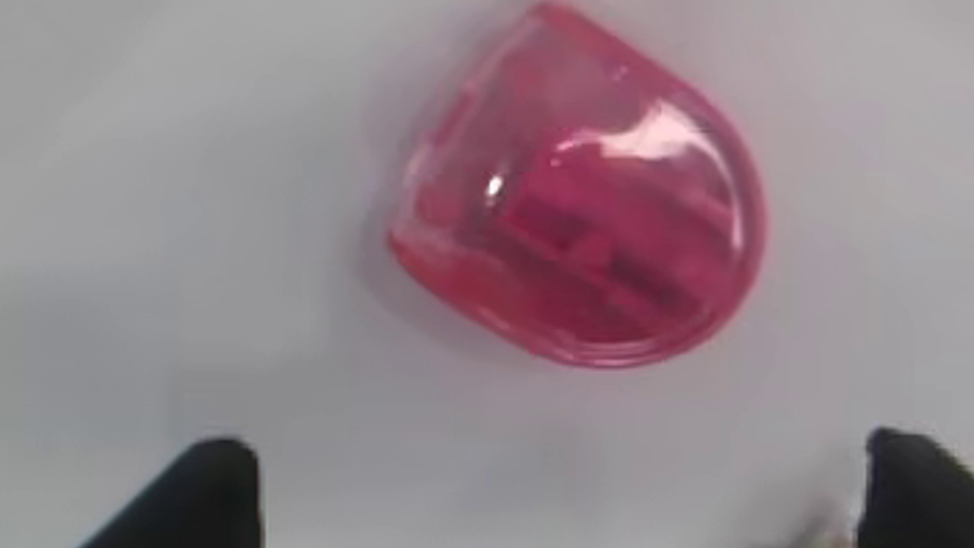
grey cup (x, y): Not in frame.
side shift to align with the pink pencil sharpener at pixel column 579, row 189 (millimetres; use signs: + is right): +2
